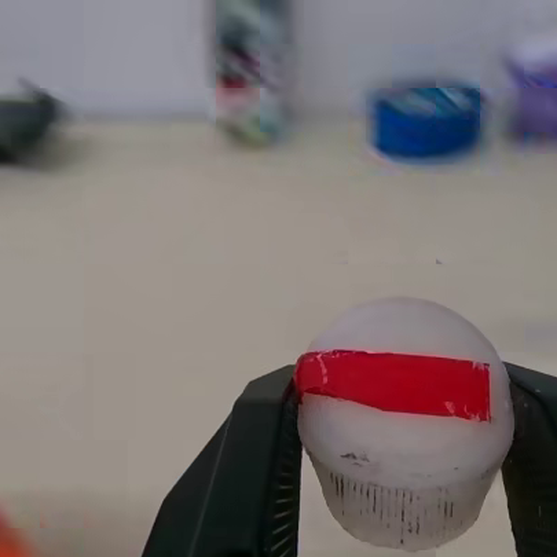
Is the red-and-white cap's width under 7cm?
yep
